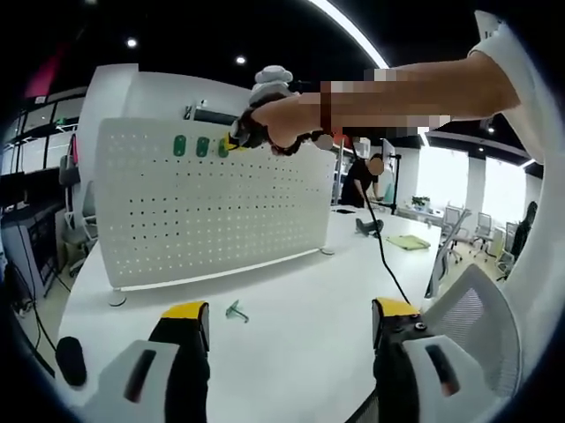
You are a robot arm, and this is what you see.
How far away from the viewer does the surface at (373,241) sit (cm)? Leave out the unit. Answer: 86.2
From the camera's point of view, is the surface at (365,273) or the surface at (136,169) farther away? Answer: surface at (365,273)
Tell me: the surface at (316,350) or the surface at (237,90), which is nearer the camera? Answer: surface at (316,350)
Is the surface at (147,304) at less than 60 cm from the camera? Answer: yes
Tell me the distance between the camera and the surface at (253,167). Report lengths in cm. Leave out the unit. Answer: 44.6
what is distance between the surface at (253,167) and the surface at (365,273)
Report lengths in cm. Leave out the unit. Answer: 45.1
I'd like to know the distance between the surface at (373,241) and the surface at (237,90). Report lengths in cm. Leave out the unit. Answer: 304.8
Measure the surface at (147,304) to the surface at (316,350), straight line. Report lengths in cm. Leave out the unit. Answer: 33.8
